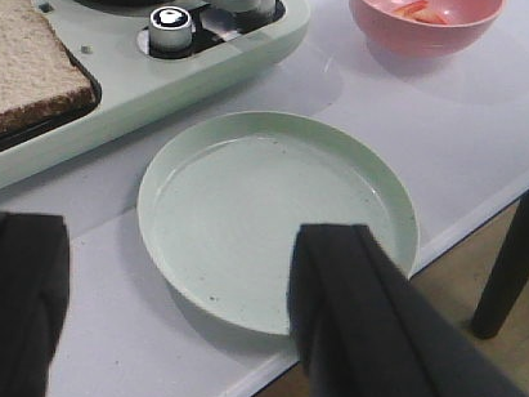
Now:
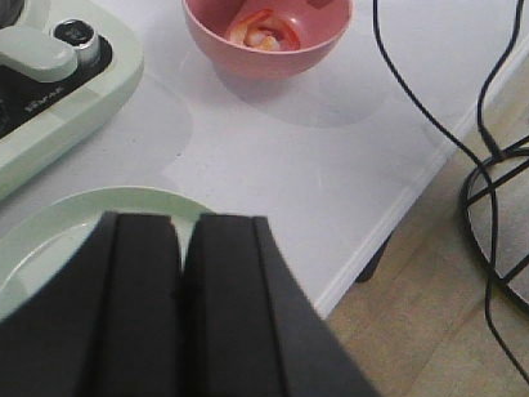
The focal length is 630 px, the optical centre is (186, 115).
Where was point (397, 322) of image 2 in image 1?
hidden
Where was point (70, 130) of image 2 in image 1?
[244, 61]
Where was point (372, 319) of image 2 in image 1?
hidden
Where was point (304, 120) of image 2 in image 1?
[448, 95]
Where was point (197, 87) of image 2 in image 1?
[351, 58]
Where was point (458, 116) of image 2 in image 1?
out of view
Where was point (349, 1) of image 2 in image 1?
out of view
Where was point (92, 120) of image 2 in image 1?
[262, 58]
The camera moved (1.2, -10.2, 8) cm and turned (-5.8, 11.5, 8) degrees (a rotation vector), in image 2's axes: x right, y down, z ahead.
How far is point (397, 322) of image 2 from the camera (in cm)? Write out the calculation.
Match in image 1: hidden, so can't triangulate
Depth ≈ 124.3 cm
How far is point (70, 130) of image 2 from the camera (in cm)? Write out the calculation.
Match in image 1: (244, 61)
Lens distortion: small
Corrected for the turn = (244, 61) rotated by (5.8, -11.5, -8) degrees = (105, -3)
Shift in y = -3 - 130 = -133 px
Pixels from centre = -3 - 115 = -118 px
Depth = (focal length * move down - pixels from centre * move ahead) / shift = (630 * (-10.2) - (-118) * 8) / (-133) = (-6426 - (-944)) / (-133) = -5482 / (-133) = 41.2 cm
